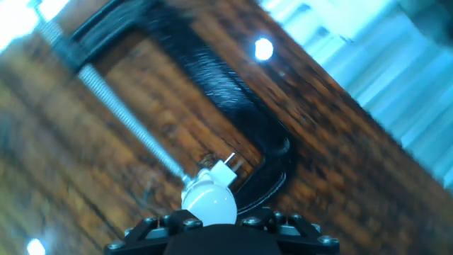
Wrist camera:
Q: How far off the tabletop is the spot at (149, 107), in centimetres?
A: It's 0.0 centimeters up.
